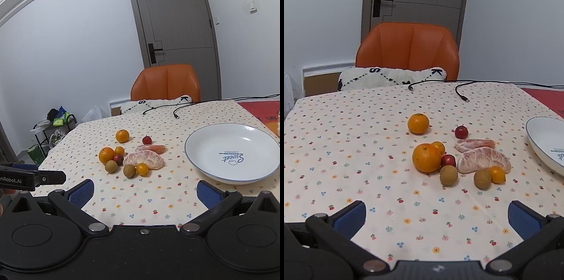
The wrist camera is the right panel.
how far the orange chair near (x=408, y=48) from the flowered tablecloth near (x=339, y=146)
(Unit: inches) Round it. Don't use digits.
Thirty-one inches
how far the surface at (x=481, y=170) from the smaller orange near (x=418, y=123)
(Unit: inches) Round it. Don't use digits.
Six inches
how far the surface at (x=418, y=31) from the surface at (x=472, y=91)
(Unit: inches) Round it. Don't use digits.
Twenty-one inches
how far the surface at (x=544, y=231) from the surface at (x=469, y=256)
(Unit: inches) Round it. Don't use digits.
Six inches
